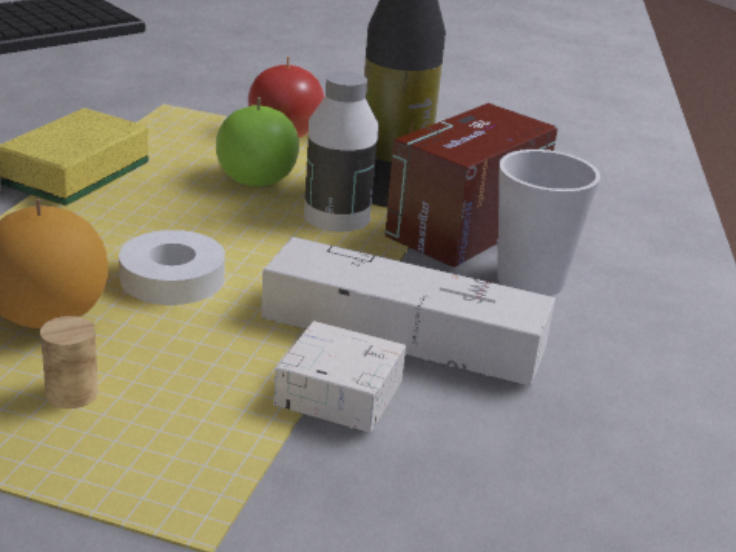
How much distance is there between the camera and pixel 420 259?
2.647ft

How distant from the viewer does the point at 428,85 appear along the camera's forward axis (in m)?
0.830

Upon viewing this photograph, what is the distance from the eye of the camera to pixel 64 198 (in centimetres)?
83.2

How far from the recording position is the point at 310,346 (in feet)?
2.102

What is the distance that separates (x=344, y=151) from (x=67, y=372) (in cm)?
28.6

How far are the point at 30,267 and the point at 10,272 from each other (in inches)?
0.49

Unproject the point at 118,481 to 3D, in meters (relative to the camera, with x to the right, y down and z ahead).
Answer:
(-0.130, 0.107, 0.565)

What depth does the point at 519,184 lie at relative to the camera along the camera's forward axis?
0.728 metres

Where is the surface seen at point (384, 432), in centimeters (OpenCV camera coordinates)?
(1.0, 9.0, 62.3)

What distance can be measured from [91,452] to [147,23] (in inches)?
30.75

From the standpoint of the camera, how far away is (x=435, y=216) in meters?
0.789

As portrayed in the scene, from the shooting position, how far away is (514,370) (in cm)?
66.8

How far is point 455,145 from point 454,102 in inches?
12.88

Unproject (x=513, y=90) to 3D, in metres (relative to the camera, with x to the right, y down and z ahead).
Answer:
(0.153, -0.196, 1.149)

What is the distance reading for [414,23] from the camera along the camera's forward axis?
0.805 metres

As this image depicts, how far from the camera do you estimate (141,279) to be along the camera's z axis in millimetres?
715
